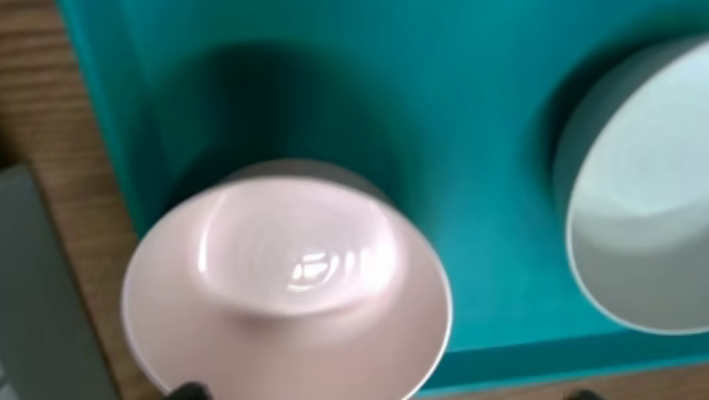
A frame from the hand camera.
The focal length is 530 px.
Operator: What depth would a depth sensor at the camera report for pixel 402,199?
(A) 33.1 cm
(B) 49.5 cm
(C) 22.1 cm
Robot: (C)
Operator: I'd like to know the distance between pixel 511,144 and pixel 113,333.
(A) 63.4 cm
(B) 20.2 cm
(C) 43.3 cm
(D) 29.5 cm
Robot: (B)
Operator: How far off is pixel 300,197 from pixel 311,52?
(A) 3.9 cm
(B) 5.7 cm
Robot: (B)
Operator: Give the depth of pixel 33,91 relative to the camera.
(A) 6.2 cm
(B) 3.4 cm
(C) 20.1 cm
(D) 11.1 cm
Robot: (C)
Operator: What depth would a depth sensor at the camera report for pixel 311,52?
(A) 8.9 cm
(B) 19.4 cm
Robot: (B)
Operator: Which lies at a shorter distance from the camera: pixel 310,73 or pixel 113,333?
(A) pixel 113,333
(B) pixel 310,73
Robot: (B)
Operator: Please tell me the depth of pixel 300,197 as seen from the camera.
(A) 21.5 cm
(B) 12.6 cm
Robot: (A)
